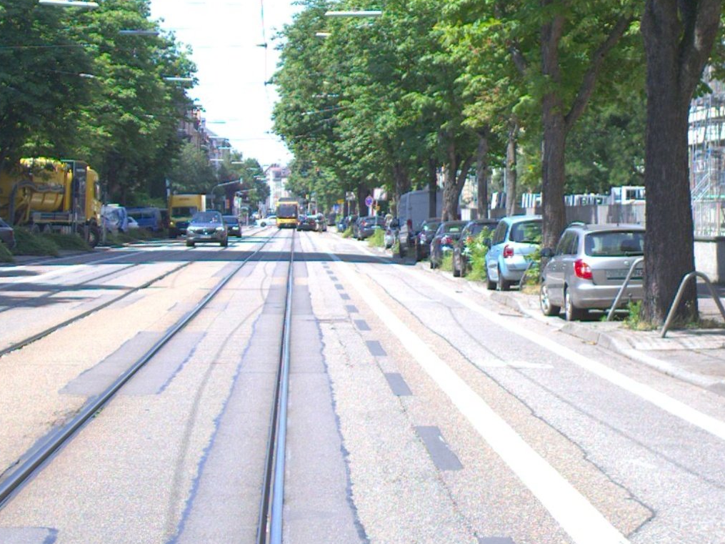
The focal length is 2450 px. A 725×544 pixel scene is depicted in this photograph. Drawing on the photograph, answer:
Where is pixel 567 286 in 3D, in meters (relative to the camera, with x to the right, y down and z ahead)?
(3.33, 0.23, 39.82)

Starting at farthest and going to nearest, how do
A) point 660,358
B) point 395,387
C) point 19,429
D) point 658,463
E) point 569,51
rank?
point 569,51 → point 660,358 → point 395,387 → point 19,429 → point 658,463

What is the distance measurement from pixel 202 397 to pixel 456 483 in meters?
6.70

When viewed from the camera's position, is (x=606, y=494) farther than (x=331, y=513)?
Yes

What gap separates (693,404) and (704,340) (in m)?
9.14

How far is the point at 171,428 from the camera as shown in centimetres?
1704

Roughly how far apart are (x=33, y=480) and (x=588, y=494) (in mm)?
3118

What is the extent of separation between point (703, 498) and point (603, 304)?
23.3 meters

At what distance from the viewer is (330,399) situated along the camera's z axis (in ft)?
65.1

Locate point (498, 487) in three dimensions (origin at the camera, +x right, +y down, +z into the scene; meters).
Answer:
(0.75, 1.18, 13.49)

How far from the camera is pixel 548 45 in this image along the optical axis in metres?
47.2

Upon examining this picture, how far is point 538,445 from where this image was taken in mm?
16177

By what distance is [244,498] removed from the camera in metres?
12.8

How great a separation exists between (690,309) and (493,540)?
2053 centimetres

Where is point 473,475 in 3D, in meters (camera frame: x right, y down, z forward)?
(0.64, 1.15, 13.99)

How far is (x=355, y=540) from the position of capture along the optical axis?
11.3 m

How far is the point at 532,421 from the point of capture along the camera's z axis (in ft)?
59.6

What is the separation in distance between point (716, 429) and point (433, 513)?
620 cm

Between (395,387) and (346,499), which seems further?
(395,387)

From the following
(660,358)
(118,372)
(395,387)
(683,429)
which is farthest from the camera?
(660,358)

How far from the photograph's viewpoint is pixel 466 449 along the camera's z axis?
1547 centimetres

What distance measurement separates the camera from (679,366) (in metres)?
26.3

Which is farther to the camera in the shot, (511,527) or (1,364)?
(1,364)
